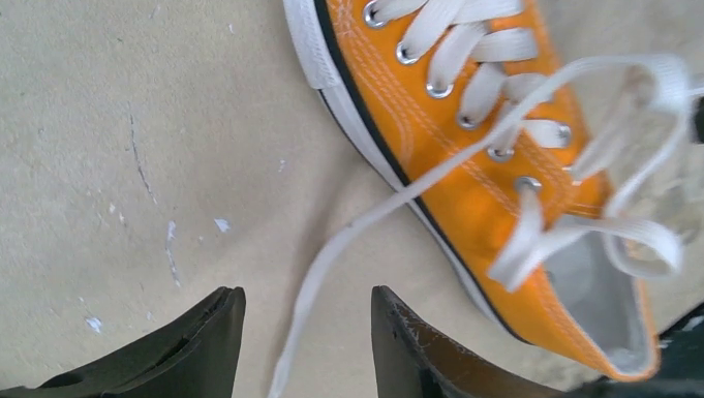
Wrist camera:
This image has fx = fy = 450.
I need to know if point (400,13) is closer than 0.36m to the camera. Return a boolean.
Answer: true
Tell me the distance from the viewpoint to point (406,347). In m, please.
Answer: ~0.090m
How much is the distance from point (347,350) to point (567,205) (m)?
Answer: ~0.129m
